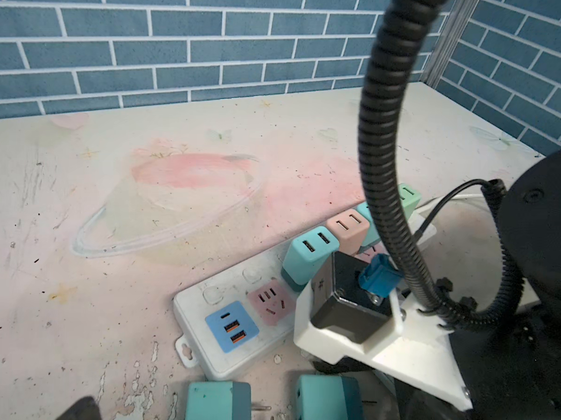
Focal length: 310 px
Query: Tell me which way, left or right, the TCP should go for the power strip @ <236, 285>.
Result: Pretty sure it's left.
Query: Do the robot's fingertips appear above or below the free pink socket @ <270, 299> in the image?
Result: In the image, the robot's fingertips are below the free pink socket @ <270, 299>.
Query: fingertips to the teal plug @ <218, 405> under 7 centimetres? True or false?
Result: false
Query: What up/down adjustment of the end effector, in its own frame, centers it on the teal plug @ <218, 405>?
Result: The up/down move of the end effector in its own frame that lines it up with the teal plug @ <218, 405> is 12.1 centimetres down.
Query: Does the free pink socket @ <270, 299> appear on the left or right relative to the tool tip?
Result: Pretty sure it's right.
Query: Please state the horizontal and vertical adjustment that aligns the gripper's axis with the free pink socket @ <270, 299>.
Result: Shift 2.1 centimetres right and 9.5 centimetres down.
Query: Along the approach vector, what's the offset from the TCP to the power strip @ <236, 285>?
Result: 17.5 centimetres in the pointing direction.
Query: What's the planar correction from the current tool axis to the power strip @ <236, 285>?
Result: It's 1.0 centimetres left and 8.8 centimetres down in the gripper's frame.
